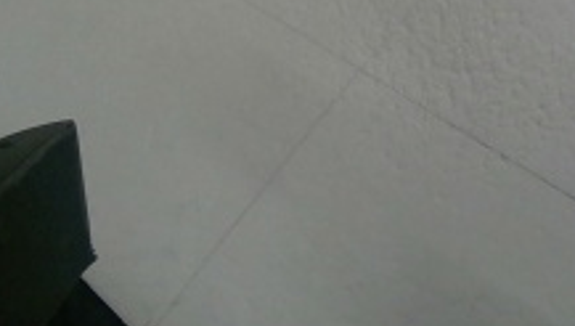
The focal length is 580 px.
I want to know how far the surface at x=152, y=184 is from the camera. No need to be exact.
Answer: Its depth is about 0.20 m.
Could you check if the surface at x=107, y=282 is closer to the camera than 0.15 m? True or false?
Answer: False
